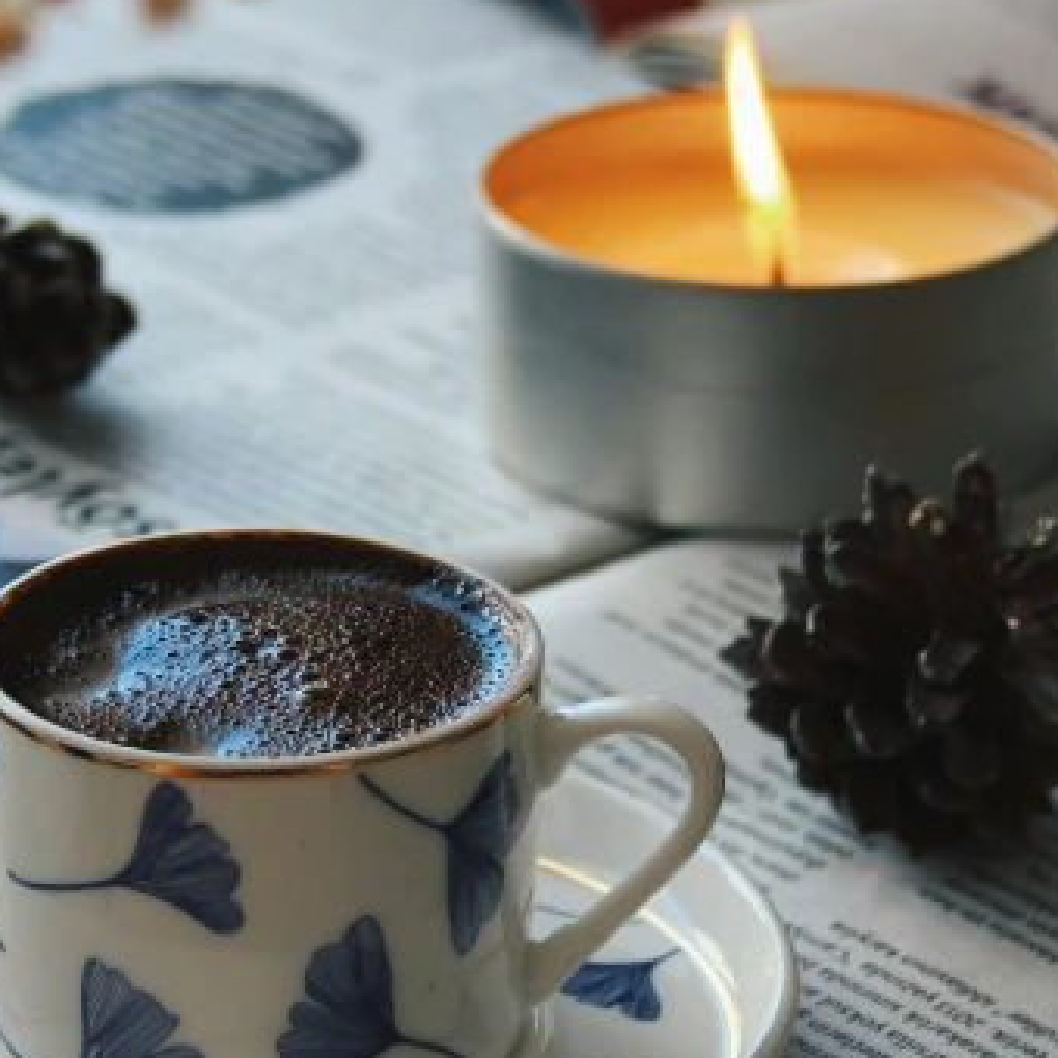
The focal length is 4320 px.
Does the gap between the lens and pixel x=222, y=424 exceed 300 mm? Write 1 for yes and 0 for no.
1
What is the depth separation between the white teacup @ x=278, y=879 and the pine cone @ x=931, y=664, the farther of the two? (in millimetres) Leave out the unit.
84
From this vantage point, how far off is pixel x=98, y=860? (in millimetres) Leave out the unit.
446
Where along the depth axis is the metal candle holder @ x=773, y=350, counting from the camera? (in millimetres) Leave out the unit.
600
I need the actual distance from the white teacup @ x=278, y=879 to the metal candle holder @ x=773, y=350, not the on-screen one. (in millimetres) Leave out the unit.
181
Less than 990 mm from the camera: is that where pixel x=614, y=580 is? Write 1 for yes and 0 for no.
1
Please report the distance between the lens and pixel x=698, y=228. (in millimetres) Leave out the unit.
667
